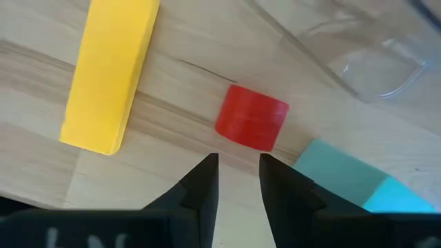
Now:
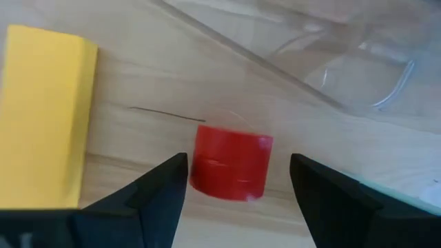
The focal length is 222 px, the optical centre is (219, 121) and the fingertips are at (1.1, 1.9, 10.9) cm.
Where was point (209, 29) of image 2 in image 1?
[255, 4]
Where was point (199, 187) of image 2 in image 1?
[225, 134]
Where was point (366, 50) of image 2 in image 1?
[389, 48]
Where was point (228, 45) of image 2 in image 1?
[267, 20]
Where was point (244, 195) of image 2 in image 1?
[259, 146]
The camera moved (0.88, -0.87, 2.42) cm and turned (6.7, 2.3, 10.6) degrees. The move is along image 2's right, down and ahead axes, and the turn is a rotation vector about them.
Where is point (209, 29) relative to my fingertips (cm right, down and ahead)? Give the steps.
Match in image 1: (255, 4)
Lens distortion: small
Corrected for the turn = (255, 4) rotated by (-6.7, -2.3, -10.6) degrees = (226, 32)
Parallax in x = 226 - 209 = 17 px
Pixels from centre = 226 - 219 = 7 px
Depth = (focal length * move right - pixels from centre * move ahead) / parallax = (222 * 0.88 - 7 * 2.42) / 17 = (195.36 - 16.94) / 17 = 178.42 / 17 = 10.5 cm
Right of the camera = (x - centre x) * depth / focal length = (209 - 219) * 10.5 / 222 = -0.5 cm
Down from the camera = (y - centre y) * depth / focal length = (29 - 121) * 10.5 / 222 = -4.4 cm
From the fingertips = (right, down, depth) - fingertips = (-0.5, -4.4, 10.5) - (1.1, 1.9, 10.9) = (-1.6, -6.3, -0.4) cm
If I closed now, would that point be between the fingertips? no
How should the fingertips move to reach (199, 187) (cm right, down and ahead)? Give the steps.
Match in image 1: (225, 134)
Lens distortion: small
Corrected for the turn = (225, 134) rotated by (-6.7, -2.3, -10.6) degrees = (221, 160)
Parallax in y = 160 - 187 = -27 px
Pixels from centre = 160 - 121 = 39 px
Depth = (focal length * move down - pixels from centre * move ahead) / parallax = (222 * (-0.87) - 39 * 2.42) / (-27) = (-193.14 - 94.38) / (-27) = -287.52 / (-27) = 10.6 cm
Right of the camera = (x - centre x) * depth / focal length = (199 - 219) * 10.6 / 222 = -1.0 cm
Down from the camera = (y - centre y) * depth / focal length = (187 - 121) * 10.6 / 222 = 3.2 cm
From the fingertips = (right, down, depth) - fingertips = (-1.0, 3.2, 10.6) - (1.1, 1.9, 10.9) = (-2.1, 1.3, -0.3) cm
If I closed now, would that point be between the fingertips? maybe
